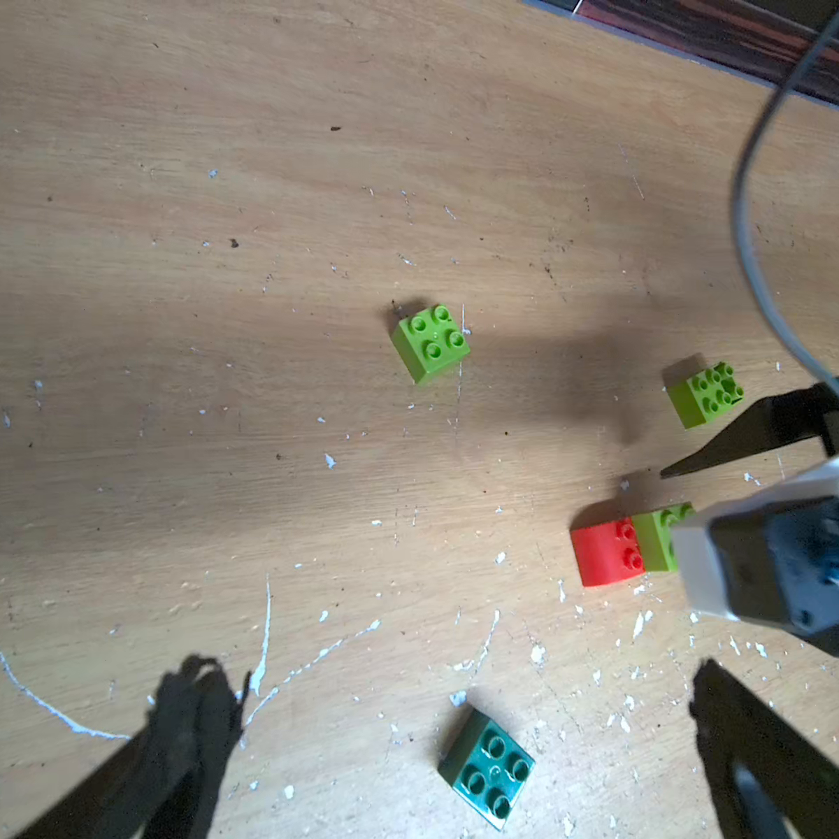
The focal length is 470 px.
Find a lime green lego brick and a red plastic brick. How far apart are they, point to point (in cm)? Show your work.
Lime green lego brick: at (427, 339), depth ≈ 26.5 cm
Red plastic brick: at (609, 557), depth ≈ 27.5 cm
Gap across the image ≈ 15.8 cm
Depth gap = 27.5 − 26.5 = 1.0 cm
Straight-line distance = √(gap across the image² + depth gap²) = √(15.8² + 1.0²) = 15.8 cm
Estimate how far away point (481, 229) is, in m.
0.32
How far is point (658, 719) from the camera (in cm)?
28.2
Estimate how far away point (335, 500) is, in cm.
24.4
